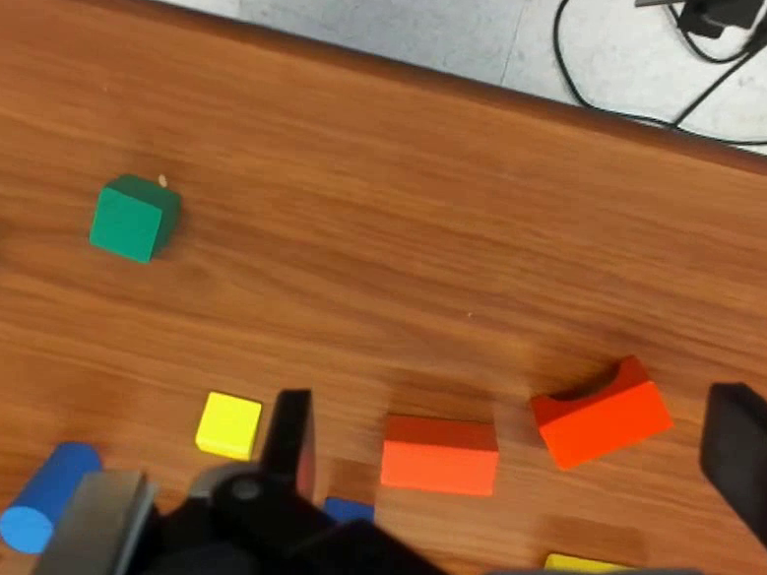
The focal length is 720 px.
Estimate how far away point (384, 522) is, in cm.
42.8
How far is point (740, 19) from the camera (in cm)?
33.1
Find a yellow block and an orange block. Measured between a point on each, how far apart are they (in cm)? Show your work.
Yellow block: pixel (229, 416), depth: about 39.6 cm
Orange block: pixel (602, 421), depth: about 36.5 cm
Difference in the image plane: about 19.5 cm
Depth difference = 39.6 - 36.5 = 3.1 cm
Total distance = sqrt(difference in the image plane^2 + depth difference^2) = sqrt(19.5^2 + 3.1^2) = 19.7 cm
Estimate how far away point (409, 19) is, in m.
1.02
